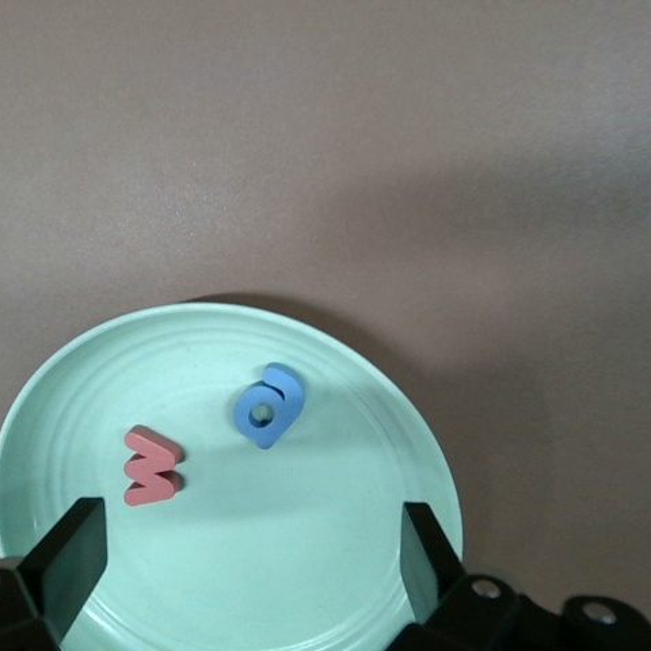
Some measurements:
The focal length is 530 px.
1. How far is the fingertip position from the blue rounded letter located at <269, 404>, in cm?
Approximately 6.2 centimeters
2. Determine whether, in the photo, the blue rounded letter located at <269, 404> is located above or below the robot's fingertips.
Above
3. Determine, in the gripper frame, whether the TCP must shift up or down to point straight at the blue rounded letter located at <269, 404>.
Up
